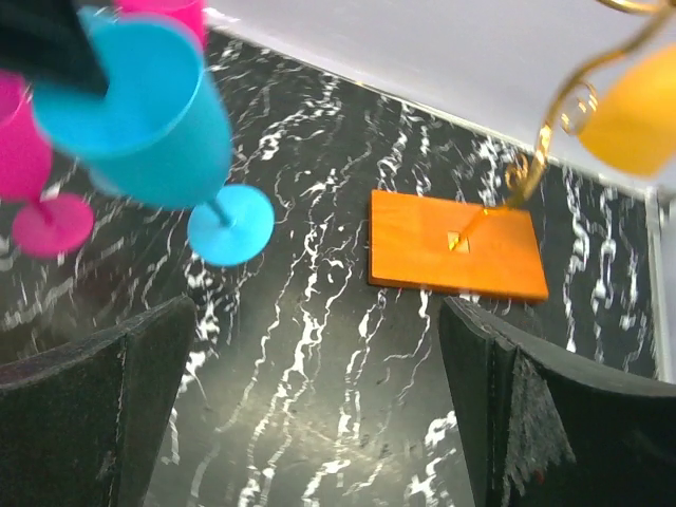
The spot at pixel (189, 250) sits 0.446 m from the camera.
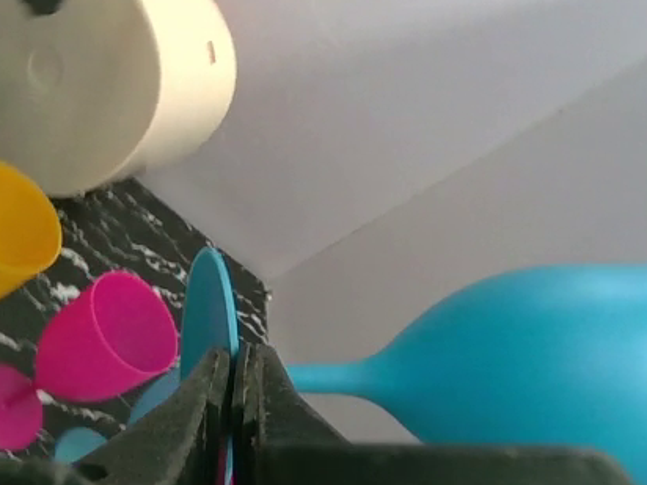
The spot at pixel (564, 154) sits 0.843 m from the camera.
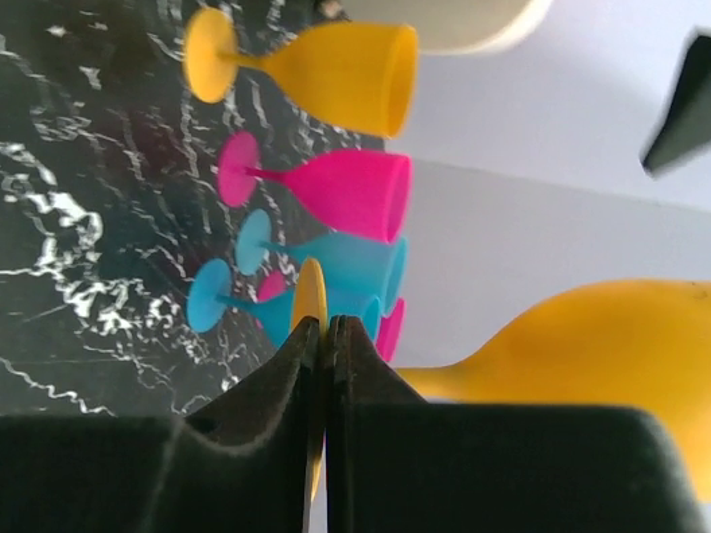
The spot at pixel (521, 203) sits 0.986 m from the camera.
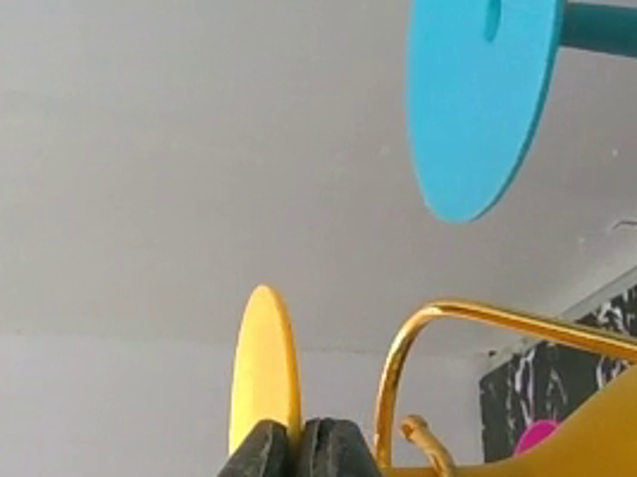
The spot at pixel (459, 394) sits 1.018 m from the camera.
